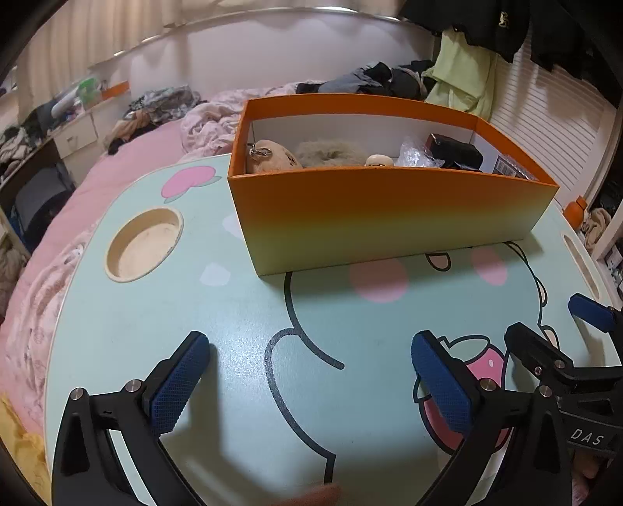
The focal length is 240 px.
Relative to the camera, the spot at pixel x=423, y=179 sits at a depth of 9.6 cm.
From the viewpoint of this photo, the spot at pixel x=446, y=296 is 12.7 cm away.
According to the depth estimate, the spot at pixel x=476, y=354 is 10.4 cm from the camera.
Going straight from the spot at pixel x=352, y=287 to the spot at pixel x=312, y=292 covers 2.2 cm.
